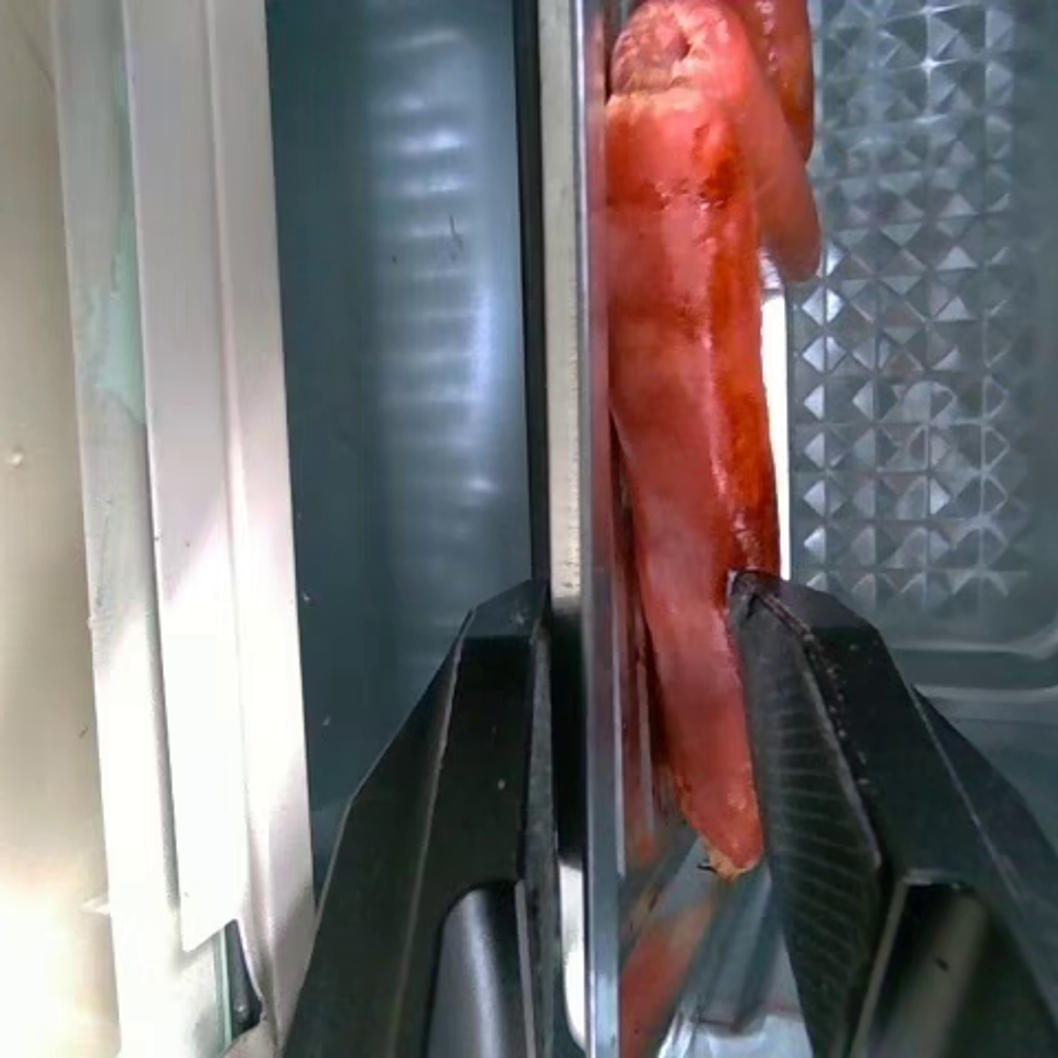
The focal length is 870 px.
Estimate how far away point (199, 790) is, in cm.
8.9
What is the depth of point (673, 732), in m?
0.105
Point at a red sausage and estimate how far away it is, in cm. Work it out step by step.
Pixel: (684, 232)
Edge pixels: (668, 87), (721, 867)
Size in the image = √((721 - 668)² + (867 - 87)²) = 782 px
Actual size ≈ 9.2 cm
Distance = focal length · actual size / size in the image = 870 · 9.2 / 782 = 10.2 cm
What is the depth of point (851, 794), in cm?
6.3
